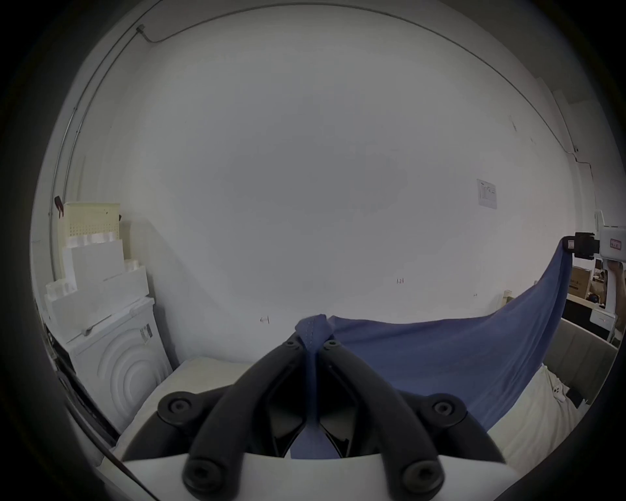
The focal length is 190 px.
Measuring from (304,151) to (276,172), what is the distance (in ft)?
0.505

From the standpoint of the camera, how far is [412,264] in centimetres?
81.9

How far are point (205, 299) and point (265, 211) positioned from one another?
540 millimetres

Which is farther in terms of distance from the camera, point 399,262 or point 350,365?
point 399,262

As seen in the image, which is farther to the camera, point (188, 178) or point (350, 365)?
point (188, 178)

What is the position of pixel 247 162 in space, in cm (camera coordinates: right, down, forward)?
(-29.5, -39.9, 73.7)

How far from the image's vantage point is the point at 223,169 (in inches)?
29.06

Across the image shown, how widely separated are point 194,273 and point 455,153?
1.554 meters

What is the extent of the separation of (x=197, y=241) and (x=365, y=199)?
2.651ft

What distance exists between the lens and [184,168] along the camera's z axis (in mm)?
728

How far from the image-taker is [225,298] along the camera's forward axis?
812 millimetres

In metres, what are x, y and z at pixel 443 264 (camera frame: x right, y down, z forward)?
(0.688, 0.072, 0.826)

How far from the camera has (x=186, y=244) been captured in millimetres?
779

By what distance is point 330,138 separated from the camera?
0.734 m

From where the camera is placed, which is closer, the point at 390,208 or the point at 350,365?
the point at 350,365

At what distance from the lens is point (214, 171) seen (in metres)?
0.738

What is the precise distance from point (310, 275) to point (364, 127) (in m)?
0.743

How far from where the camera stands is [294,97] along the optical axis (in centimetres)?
69.6

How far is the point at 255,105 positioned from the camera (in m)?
0.696

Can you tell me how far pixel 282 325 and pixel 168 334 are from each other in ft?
2.504

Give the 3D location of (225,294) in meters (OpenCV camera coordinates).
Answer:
(-0.419, 0.206, 0.810)
